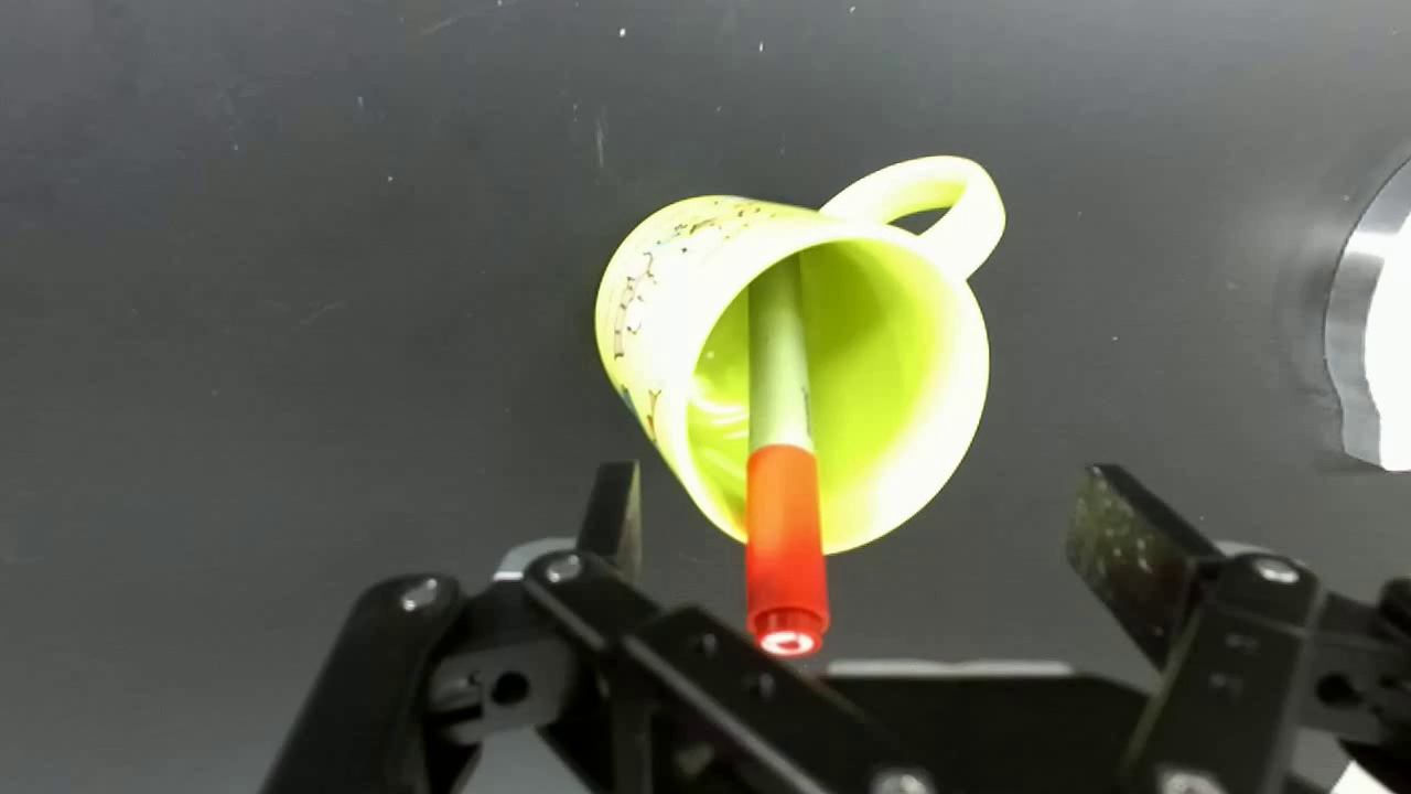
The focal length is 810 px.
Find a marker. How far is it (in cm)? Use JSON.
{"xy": [786, 580], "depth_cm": 17.7}
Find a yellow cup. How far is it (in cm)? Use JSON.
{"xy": [894, 323], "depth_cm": 22.8}
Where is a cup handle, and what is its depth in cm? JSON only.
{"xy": [933, 183], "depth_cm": 24.1}
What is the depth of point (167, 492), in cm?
24.3
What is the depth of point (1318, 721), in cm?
11.2
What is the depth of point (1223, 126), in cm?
33.0
